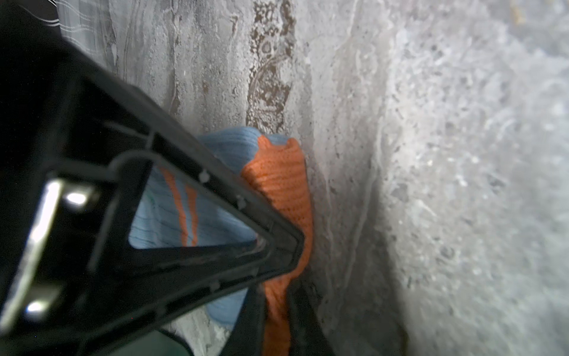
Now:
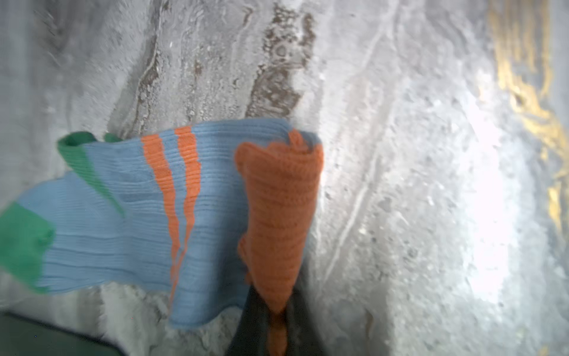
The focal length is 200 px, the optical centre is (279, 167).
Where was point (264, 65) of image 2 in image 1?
[254, 66]
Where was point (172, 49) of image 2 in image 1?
[185, 76]
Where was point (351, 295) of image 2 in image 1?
[376, 305]
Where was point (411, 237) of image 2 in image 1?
[442, 232]
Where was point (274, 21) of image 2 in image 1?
[256, 20]
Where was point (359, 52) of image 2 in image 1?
[341, 21]
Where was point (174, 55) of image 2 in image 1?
[187, 82]
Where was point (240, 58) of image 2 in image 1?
[235, 67]
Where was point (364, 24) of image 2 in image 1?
out of view
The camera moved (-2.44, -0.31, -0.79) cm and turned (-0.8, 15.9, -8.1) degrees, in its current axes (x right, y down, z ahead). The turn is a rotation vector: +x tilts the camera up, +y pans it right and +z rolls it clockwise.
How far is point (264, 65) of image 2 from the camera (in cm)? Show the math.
Match in image 1: (254, 66)
Lens distortion: small, but non-square pixels can throw off triangulation
Estimated depth ~ 9.9 cm
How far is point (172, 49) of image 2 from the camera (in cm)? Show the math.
Match in image 1: (185, 76)
Lens distortion: small, but non-square pixels can throw off triangulation
Estimated depth ~ 12.2 cm
